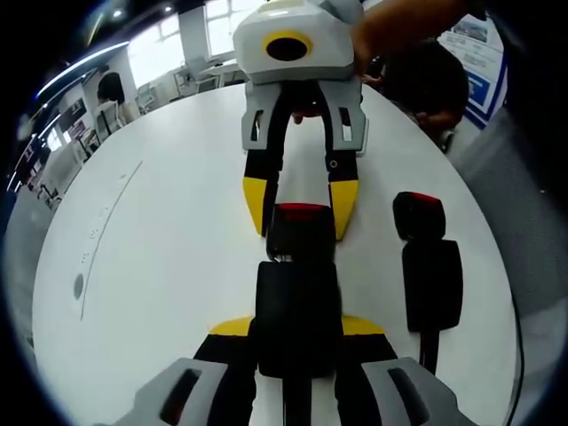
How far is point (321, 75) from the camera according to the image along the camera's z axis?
104 mm

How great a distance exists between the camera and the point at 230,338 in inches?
3.12

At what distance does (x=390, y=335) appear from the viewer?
0.11 m

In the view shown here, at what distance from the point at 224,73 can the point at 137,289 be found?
213.7 cm

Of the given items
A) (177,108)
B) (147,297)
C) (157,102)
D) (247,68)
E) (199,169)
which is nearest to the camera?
(247,68)

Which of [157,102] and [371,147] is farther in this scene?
[157,102]

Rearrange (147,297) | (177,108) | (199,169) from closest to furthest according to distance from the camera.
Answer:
1. (147,297)
2. (199,169)
3. (177,108)

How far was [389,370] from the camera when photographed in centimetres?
5.0

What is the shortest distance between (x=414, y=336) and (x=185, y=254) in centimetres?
21.1

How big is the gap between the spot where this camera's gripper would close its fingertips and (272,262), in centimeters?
4.0

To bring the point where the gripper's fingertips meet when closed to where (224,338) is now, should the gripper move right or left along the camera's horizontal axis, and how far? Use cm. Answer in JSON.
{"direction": "left", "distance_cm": 3.8}

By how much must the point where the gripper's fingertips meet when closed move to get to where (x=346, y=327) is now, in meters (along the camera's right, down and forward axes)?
(0.026, -0.004, -0.025)

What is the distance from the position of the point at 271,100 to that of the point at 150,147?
13.20 inches

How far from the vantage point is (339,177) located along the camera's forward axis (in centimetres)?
12.9

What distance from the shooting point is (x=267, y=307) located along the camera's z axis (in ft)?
0.31

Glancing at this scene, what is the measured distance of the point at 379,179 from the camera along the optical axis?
7.89 inches

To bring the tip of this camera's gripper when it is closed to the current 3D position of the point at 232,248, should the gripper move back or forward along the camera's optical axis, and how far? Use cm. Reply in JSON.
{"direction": "forward", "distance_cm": 4.2}

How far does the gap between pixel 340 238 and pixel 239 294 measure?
0.09 meters

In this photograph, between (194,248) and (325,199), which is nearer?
(194,248)

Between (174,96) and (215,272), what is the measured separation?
506.2 centimetres

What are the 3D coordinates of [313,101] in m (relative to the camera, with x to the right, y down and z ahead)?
(0.020, -0.116, 0.145)

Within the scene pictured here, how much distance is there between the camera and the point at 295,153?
9.01 inches

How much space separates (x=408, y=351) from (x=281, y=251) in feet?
0.42

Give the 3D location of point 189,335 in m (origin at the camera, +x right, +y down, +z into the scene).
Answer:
(-0.082, 0.086, 0.115)

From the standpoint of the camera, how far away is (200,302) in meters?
0.13

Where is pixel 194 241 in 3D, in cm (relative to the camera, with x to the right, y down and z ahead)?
(-9.3, 1.4, 16.2)
